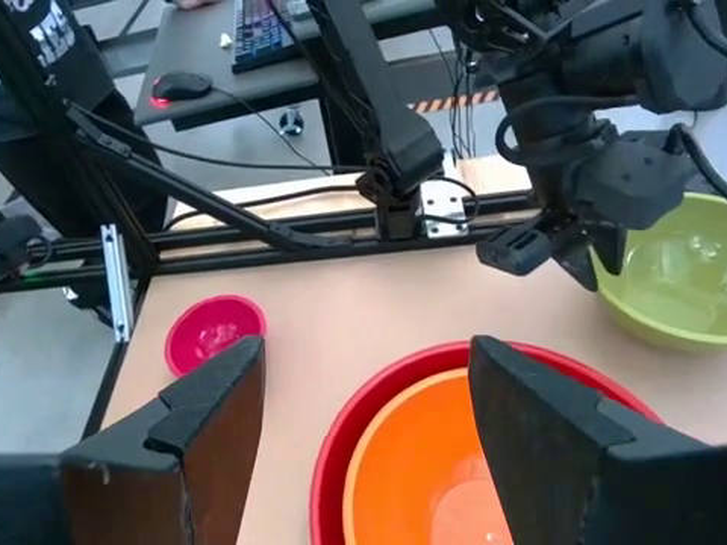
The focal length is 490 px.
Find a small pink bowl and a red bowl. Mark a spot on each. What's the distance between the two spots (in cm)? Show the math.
Small pink bowl: pixel (223, 318), depth ≈ 60.2 cm
Red bowl: pixel (443, 358), depth ≈ 42.1 cm
Difference across the image ≈ 22.1 cm
Depth difference = 60.2 − 42.1 = 18.1 cm
Straight-line distance = √(difference across the image² + depth difference²) = √(22.1² + 18.1²) = 28.6 cm
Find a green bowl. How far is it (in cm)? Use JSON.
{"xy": [697, 295], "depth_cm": 48.9}
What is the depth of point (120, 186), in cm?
66.8
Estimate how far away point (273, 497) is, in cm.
48.0
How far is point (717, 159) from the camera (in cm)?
186.9
